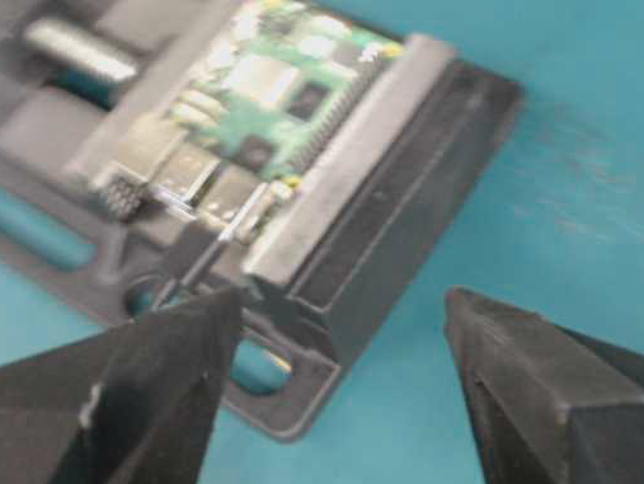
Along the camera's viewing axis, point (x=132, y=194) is 279mm out.
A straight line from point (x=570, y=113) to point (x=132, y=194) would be 163mm long.
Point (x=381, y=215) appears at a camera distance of 259mm.
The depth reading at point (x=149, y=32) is 341mm.
